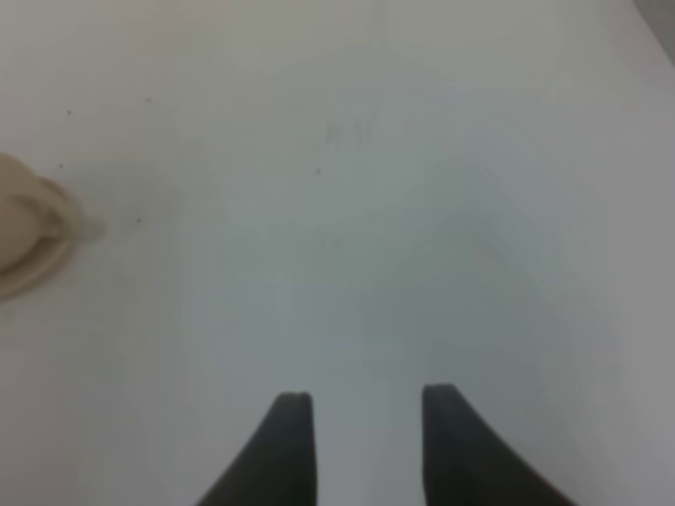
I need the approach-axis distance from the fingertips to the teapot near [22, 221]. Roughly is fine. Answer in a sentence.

The forward distance from the fingertips along the gripper's pointing direction to the teapot near [22, 221] is 299mm.

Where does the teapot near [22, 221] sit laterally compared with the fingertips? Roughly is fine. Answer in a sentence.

The off-center distance of the teapot near [22, 221] from the gripper centerline is 197mm left.

